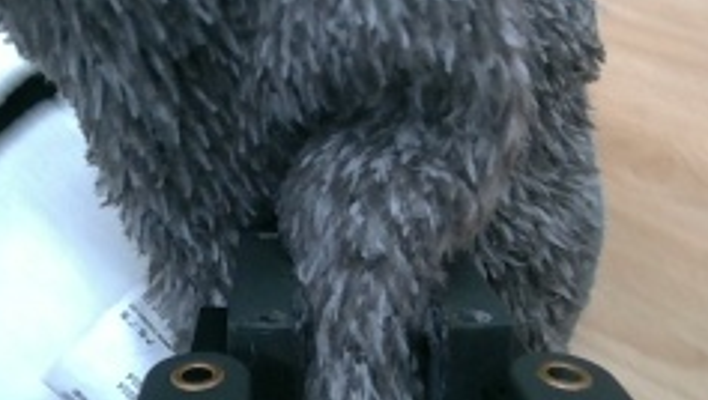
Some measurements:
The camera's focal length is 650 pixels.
How far back from the lens is the spot at pixel 407,129? Use mm. Leave out the unit.
89
I want to know how far the spot at pixel 509,374 is from the camera. Use mm. Leave out the unit.
75
how far away is the spot at pixel 700,279 from the spot at pixel 407,129
Use mm. Leave out the unit.
167
what is the distance from camera to the spot at pixel 700,279 minus the distance to the spot at pixel 91,237
Use mm. Leave out the unit.
94
Now find how far the spot at pixel 509,374 is from the spot at pixel 488,255. Use mm. Leave out the unit.
31
